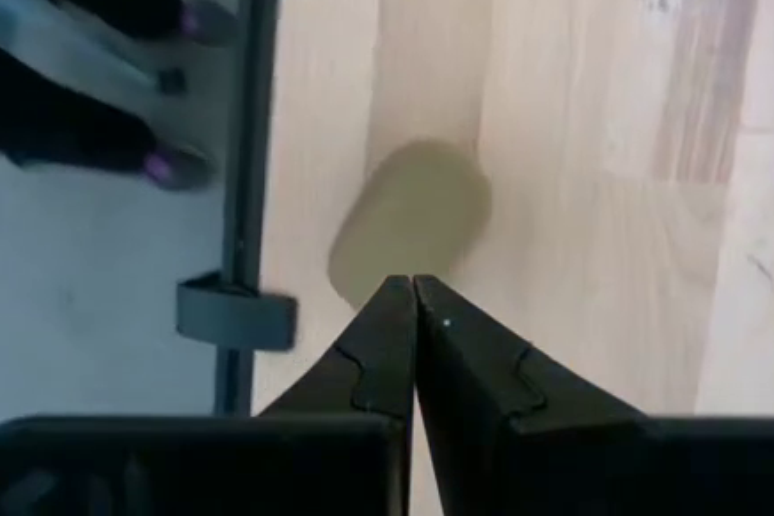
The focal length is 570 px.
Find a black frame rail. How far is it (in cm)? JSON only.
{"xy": [247, 144], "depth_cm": 26.5}
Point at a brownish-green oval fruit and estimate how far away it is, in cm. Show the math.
Location: (414, 215)
Edges: (351, 304), (464, 154)
Apparent size = √((464 − 351)² + (304 − 154)²) = 188 px
Physical size ≈ 7.1 cm
Depth = focal length × physical size / apparent size = 570 × 7.1 / 188 = 21.5 cm
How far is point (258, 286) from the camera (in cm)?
27.1
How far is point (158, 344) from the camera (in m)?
1.004
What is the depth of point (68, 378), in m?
1.067
